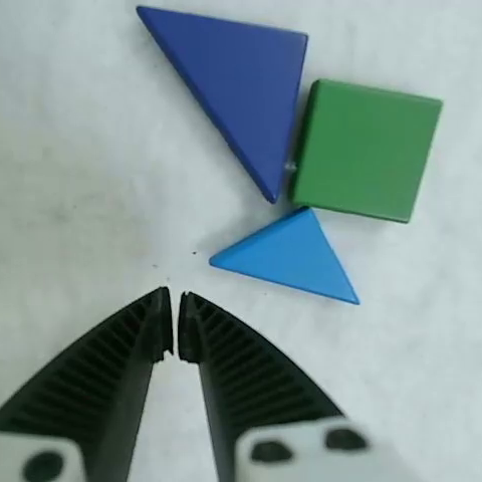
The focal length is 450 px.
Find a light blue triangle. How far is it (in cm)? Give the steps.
Pixel: (293, 259)
Endpoints: (283, 284), (303, 208)
Apparent size = √((303 − 283)² + (284 − 208)²) = 79 px
True size ≈ 2.4 cm
Depth = focal length × true size / apparent size = 450 × 2.4 / 79 = 13.7 cm
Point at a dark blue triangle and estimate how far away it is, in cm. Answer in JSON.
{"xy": [238, 84], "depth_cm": 12.8}
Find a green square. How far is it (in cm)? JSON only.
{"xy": [366, 150], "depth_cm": 12.9}
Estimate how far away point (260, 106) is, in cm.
13.0
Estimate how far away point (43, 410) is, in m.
0.085
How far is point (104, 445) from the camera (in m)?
0.081
